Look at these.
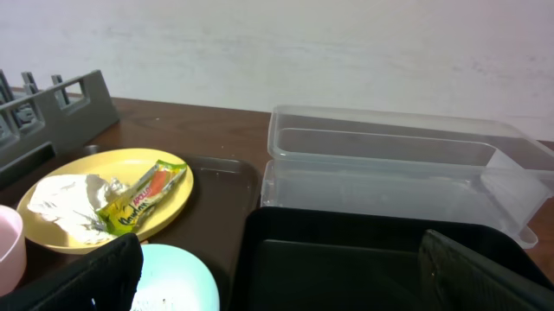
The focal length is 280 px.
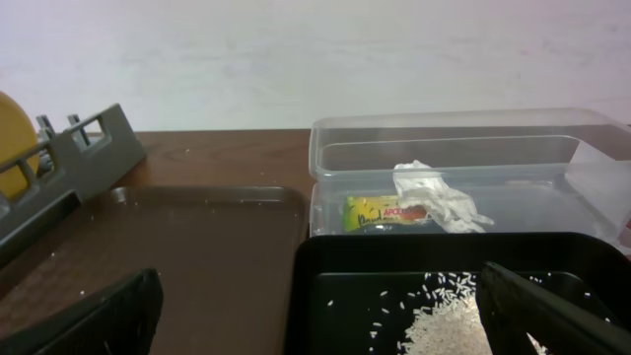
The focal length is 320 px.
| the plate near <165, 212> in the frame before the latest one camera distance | 32.6 centimetres |
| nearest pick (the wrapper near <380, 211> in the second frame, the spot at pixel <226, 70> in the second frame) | the wrapper near <380, 211> in the second frame |
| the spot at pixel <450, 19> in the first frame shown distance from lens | 49.4 centimetres |
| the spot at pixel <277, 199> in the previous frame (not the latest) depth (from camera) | 33.0 centimetres |
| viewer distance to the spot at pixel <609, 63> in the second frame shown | 51.4 centimetres |
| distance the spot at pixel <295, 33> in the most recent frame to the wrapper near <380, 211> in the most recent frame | 36.5 centimetres |
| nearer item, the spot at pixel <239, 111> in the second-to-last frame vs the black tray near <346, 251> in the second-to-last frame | the black tray near <346, 251> in the second-to-last frame |
